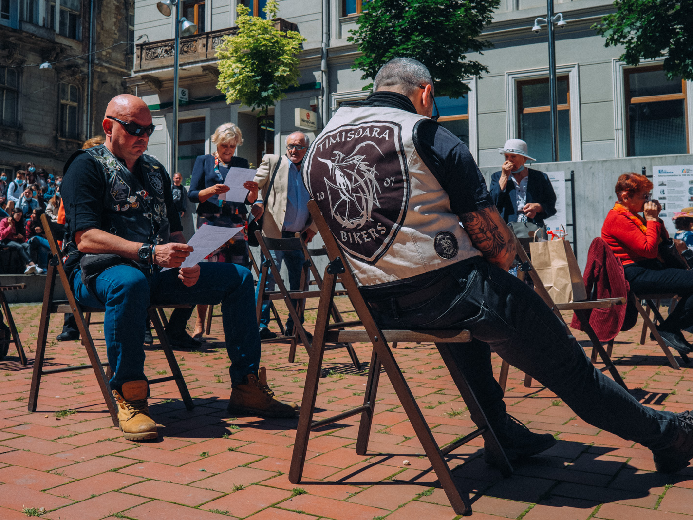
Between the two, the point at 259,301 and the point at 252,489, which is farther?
the point at 259,301

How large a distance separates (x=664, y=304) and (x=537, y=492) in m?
9.32

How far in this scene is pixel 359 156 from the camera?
2.59 metres

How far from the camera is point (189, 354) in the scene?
6130 millimetres

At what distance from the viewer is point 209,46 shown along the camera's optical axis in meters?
23.0

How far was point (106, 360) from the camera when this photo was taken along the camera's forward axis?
19.3ft

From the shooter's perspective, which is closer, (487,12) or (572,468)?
(572,468)

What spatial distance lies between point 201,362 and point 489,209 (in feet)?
12.3

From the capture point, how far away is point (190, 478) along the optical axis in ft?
9.17

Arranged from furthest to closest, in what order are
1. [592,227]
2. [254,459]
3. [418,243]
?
1. [592,227]
2. [254,459]
3. [418,243]

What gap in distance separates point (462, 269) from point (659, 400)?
7.82 feet

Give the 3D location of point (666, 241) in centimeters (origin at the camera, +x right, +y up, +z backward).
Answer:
(288, 16, -609)

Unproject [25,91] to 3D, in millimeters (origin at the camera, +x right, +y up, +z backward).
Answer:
(-16149, 8445, -34668)

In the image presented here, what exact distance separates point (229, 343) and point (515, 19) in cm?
1634

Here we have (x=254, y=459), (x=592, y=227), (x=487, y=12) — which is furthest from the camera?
(x=487, y=12)

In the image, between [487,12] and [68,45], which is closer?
[487,12]

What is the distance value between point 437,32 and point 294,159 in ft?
28.9

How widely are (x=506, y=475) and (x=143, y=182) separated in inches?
99.8

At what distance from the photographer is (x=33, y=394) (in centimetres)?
399

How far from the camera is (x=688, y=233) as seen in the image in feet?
27.5

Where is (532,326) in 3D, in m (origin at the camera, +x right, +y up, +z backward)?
(0.68, -0.24, -2.50)

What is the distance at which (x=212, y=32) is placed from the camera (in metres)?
22.9

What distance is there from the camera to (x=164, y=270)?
393 cm
